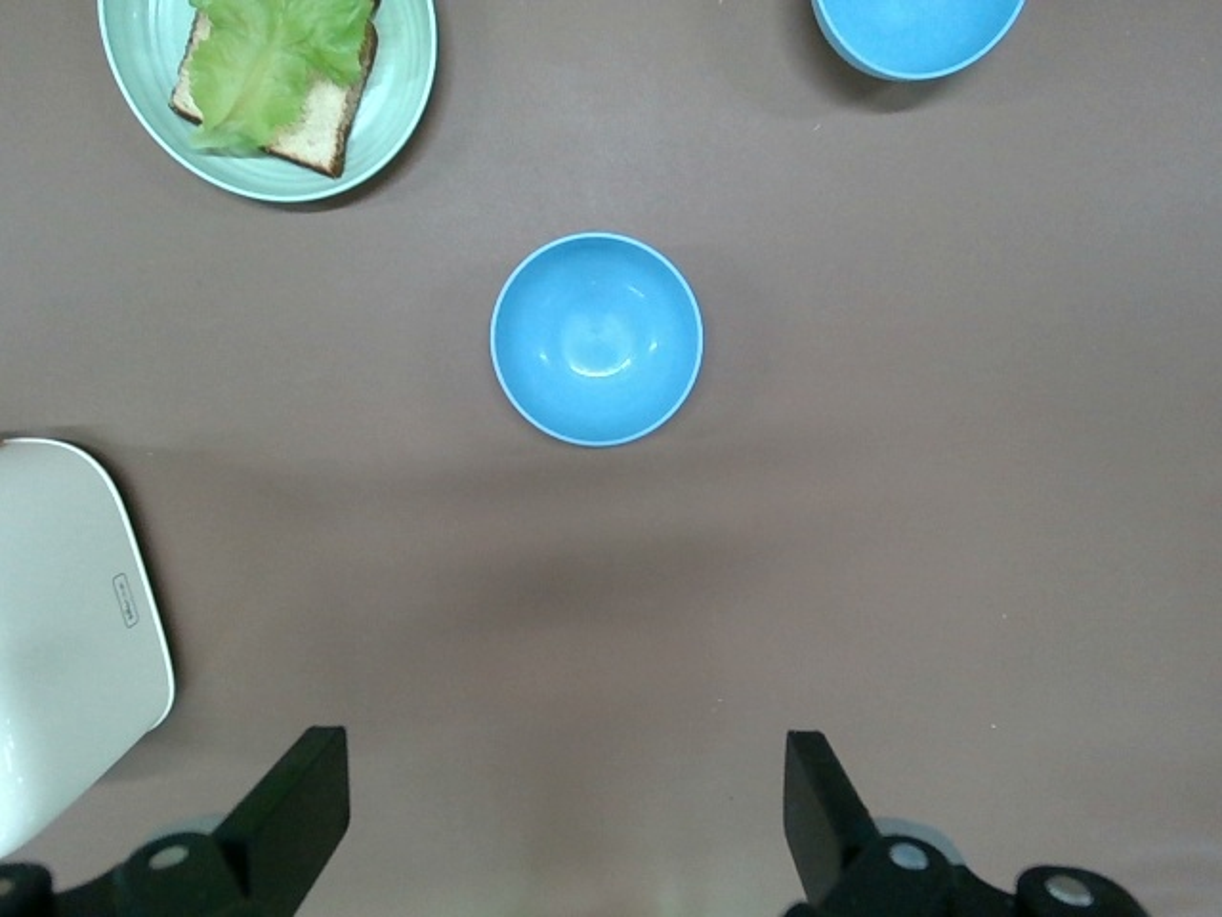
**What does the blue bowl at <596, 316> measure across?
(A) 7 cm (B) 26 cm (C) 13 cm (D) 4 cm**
(C)

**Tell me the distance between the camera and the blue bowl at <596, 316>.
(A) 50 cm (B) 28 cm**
(A)

